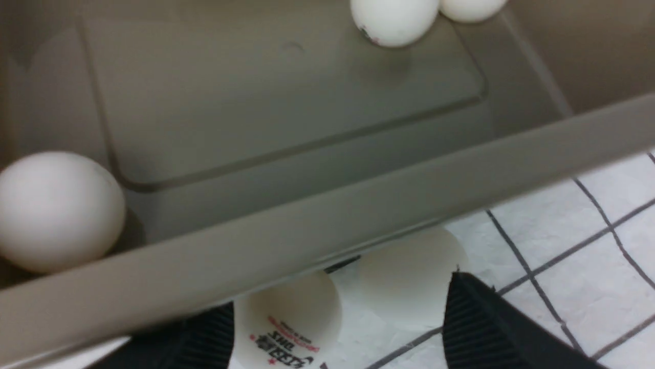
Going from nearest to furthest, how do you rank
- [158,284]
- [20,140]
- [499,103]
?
[158,284] < [20,140] < [499,103]

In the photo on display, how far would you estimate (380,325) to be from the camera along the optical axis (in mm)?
182

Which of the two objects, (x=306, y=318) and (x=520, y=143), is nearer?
(x=520, y=143)

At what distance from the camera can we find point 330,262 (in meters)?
0.098

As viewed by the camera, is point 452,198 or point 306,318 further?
point 306,318

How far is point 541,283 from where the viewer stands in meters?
0.200

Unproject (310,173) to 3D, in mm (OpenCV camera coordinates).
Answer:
(-9, -7, 203)

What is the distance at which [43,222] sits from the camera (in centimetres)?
14.2

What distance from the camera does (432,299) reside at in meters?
0.168

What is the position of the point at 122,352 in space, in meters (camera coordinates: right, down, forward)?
(-0.035, 0.027, 0.078)

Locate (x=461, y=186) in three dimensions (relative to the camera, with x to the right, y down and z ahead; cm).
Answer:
(3.1, -0.1, 10.9)

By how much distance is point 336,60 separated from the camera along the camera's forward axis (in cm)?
23.1

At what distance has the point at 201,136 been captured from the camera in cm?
20.2

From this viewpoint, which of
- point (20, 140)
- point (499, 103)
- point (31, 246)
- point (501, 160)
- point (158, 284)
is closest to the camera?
point (158, 284)

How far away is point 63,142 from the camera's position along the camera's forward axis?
0.623ft

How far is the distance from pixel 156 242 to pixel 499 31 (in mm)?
207

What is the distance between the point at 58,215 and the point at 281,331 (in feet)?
0.257

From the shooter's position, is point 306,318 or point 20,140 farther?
point 20,140

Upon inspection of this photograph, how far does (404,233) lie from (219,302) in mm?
42

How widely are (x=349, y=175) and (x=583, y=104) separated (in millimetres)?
124

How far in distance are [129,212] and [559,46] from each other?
0.221 metres

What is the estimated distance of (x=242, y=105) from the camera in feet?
0.694
